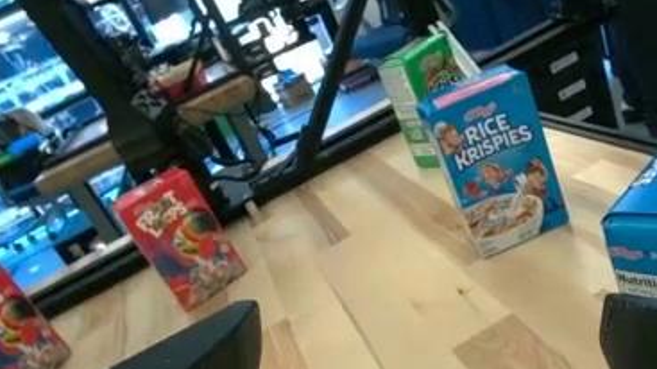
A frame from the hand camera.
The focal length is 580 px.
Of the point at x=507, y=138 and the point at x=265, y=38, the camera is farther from the point at x=265, y=38.
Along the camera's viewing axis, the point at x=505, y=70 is 0.4 metres out.
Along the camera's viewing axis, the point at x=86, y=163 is 2.3 metres out.
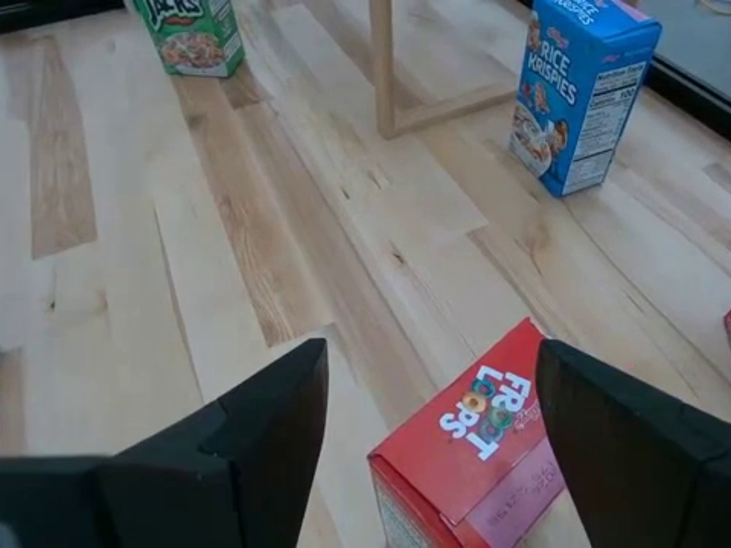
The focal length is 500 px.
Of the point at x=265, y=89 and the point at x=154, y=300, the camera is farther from the point at x=265, y=89.
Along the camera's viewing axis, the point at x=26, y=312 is 0.3 metres out.
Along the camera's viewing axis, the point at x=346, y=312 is 0.3 metres out.
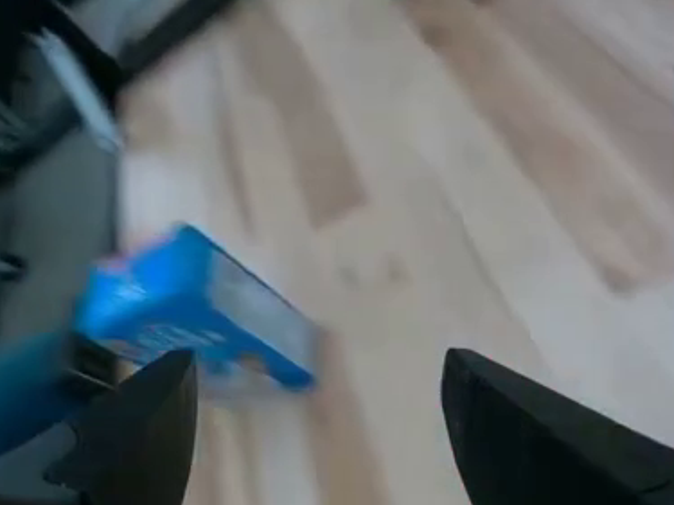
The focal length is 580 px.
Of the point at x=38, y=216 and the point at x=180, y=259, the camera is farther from the point at x=38, y=216.
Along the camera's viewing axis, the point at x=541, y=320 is 0.3 metres out.
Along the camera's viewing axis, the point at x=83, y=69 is 0.7 metres out.
